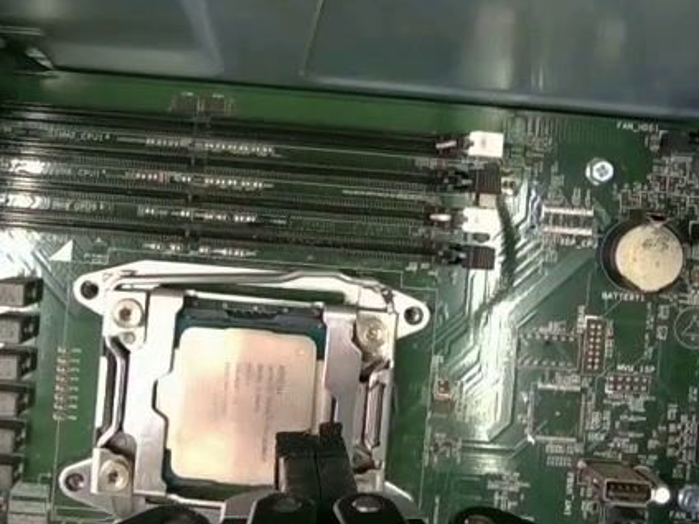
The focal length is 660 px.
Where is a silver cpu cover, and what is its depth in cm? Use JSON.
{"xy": [190, 417], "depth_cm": 18.2}
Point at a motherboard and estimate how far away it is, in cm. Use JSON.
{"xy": [51, 295], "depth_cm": 18.9}
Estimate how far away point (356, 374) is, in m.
0.183
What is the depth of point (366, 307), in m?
0.187
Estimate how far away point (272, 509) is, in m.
0.106
